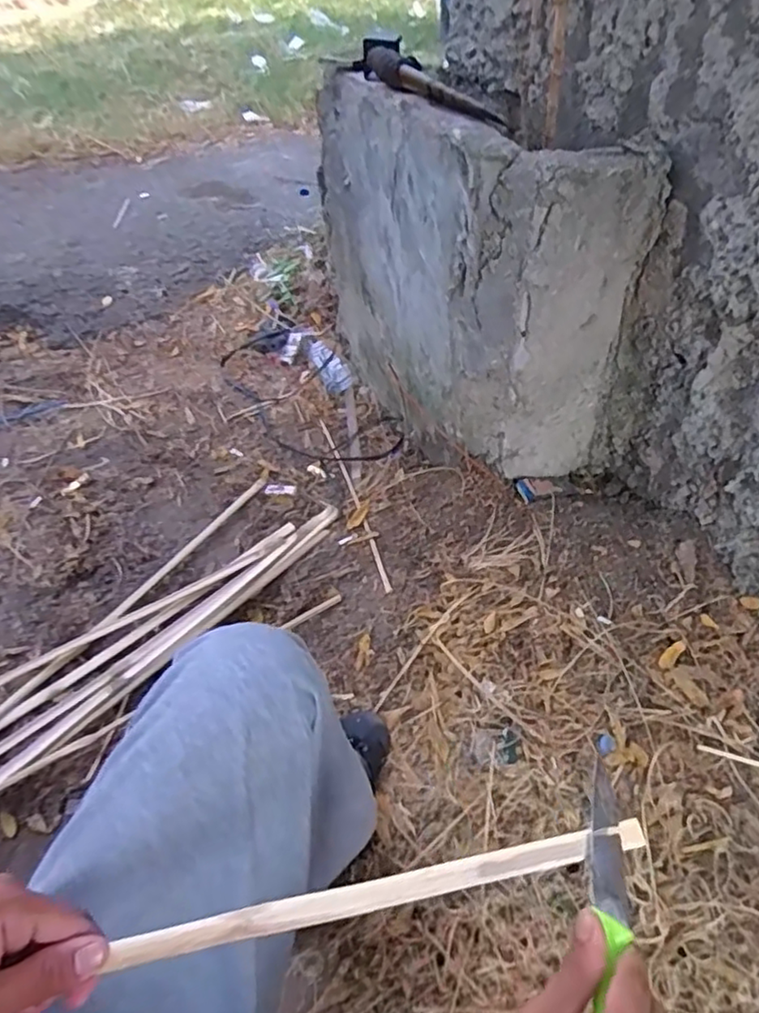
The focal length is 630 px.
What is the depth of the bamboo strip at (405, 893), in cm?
35.7
